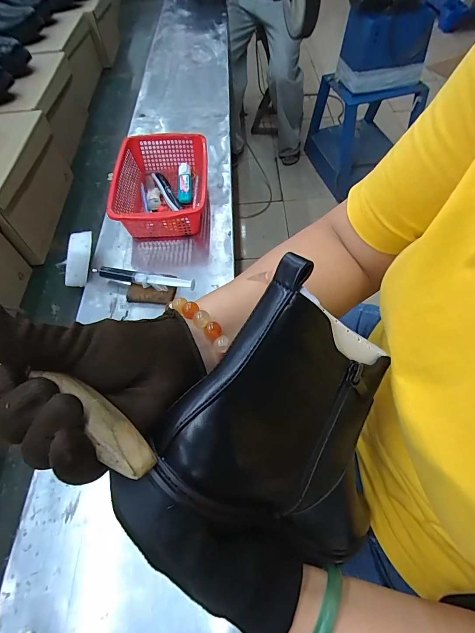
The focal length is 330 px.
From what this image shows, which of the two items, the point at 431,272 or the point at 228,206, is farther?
the point at 228,206

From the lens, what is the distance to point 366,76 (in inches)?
53.34

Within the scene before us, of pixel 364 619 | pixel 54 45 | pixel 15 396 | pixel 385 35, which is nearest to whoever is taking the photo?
pixel 15 396

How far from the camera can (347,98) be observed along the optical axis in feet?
4.63

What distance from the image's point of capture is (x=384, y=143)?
1772mm

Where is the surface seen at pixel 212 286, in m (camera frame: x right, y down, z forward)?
(-0.038, -0.044, 0.497)

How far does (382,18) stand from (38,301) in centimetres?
154.8

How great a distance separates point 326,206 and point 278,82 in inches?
25.24

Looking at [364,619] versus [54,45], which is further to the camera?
[54,45]

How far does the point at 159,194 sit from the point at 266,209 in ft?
4.09

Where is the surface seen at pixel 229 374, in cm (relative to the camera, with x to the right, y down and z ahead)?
(-0.5, 3.2, 18.5)

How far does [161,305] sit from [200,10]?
1.25 meters

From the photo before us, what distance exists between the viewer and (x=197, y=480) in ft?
0.62

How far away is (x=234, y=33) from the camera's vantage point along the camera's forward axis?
1529mm

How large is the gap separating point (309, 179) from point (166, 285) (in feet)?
5.24

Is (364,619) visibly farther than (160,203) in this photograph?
No

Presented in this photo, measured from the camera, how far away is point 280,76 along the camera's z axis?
1606 mm

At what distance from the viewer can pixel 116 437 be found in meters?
0.16

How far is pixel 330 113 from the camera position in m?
2.09

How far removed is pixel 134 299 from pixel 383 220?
34.9 centimetres

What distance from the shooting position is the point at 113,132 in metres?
0.79

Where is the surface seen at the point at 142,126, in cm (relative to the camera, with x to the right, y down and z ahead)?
(-21.5, -43.0, 74.9)

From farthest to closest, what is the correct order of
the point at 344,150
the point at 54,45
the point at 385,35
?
the point at 344,150 > the point at 385,35 > the point at 54,45
